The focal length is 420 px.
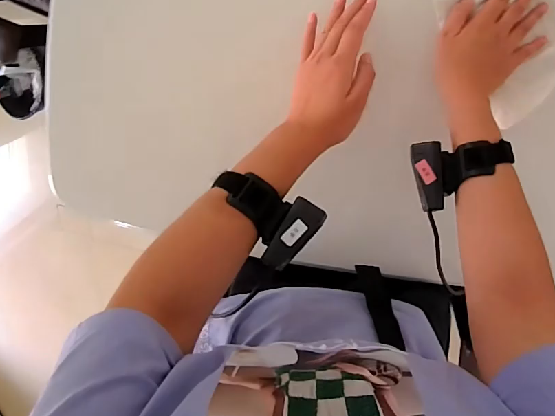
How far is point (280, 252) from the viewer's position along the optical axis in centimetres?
38.2

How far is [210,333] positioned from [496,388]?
0.998 feet

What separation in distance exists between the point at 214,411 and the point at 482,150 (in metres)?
0.32

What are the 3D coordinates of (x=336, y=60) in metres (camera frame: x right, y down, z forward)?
(0.053, -0.135, 0.368)

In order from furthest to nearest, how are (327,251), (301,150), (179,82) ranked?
1. (179,82)
2. (327,251)
3. (301,150)

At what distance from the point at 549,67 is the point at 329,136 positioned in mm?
280

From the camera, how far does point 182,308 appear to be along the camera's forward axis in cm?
32.6

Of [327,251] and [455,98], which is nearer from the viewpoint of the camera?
[455,98]

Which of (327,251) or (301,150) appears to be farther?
(327,251)

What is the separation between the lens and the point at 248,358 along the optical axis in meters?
0.29

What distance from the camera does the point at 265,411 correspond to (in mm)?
229

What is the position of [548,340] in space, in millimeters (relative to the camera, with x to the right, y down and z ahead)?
(208, 116, 274)

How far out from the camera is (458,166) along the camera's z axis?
1.251 feet

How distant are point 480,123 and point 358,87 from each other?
0.13 meters

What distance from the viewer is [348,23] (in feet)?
1.22

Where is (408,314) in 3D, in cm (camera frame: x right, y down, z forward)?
(14.8, 12.8, 46.6)

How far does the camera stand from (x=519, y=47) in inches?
15.45

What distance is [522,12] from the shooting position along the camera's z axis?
0.37 m

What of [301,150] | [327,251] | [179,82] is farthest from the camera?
[179,82]

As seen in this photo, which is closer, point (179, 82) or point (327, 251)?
point (327, 251)

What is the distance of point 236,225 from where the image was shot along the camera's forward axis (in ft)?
1.17

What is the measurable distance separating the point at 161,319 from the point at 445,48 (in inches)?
14.66

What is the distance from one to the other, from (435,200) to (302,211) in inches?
5.10
